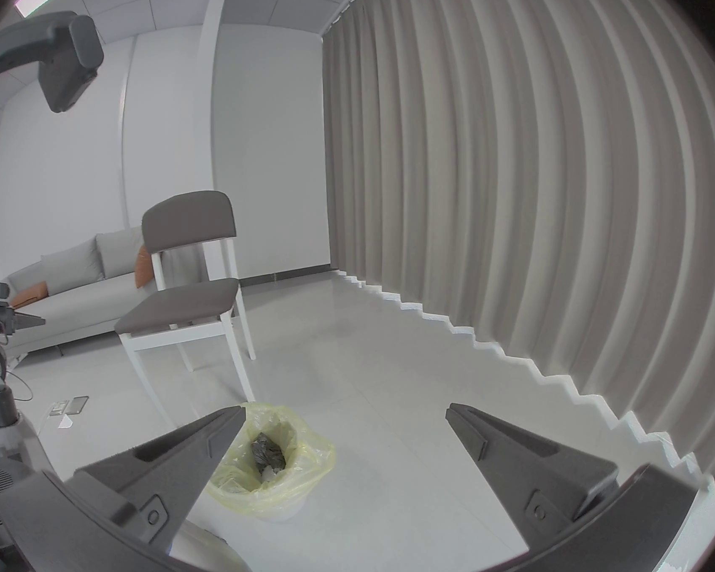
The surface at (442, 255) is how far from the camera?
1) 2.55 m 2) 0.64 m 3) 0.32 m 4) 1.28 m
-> 4
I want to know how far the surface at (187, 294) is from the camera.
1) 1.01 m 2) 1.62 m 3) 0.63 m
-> 3
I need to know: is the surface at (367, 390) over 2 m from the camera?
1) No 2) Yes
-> 1
